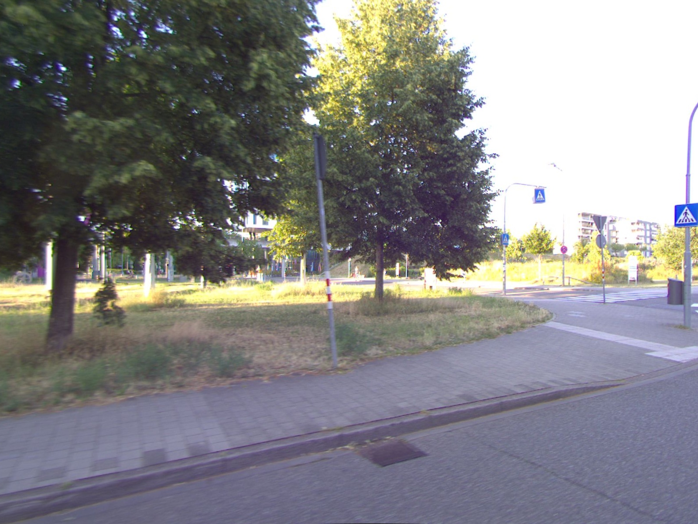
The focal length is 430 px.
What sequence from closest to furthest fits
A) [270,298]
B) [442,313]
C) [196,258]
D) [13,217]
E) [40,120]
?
[40,120] → [13,217] → [196,258] → [442,313] → [270,298]

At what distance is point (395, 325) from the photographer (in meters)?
9.82

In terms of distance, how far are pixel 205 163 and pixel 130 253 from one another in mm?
2397

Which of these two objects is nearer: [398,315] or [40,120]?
[40,120]

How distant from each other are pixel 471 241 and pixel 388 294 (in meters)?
3.18

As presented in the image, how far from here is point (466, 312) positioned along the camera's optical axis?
477 inches

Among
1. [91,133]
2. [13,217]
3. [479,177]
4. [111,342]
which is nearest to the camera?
[91,133]

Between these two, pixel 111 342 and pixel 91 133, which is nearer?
pixel 91 133

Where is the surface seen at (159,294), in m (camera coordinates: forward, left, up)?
(15.79, 6.72, -1.11)

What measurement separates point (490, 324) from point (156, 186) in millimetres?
6981

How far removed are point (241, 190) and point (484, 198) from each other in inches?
309

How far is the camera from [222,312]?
12.5 meters

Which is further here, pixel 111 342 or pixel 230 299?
pixel 230 299

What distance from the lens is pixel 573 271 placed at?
3657 cm

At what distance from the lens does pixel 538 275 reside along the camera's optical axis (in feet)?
121

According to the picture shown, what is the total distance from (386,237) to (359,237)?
1.30 meters

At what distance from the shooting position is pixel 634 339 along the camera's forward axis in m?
8.83

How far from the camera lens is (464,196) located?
46.0 feet

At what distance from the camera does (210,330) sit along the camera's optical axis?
904 centimetres

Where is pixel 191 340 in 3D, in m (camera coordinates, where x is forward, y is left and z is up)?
(7.71, 2.75, -1.32)

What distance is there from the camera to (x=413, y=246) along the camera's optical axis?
14.1 metres

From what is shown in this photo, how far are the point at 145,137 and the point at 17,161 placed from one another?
161cm

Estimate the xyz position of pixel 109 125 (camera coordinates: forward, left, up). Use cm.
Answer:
(442, 235, 130)
